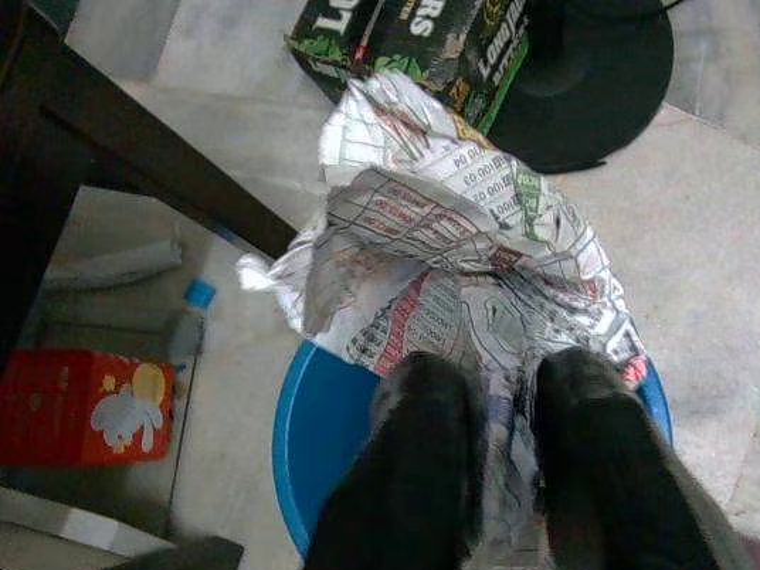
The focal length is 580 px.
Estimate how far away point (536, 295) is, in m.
0.115
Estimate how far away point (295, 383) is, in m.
0.400
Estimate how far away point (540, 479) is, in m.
0.082
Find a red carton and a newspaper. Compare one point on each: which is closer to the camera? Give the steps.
Red carton: at (77, 407), depth ≈ 56.5 cm
Newspaper: at (443, 248), depth ≈ 10.5 cm
Compare the depths: 10.5 < 56.5
Closer to the camera: newspaper
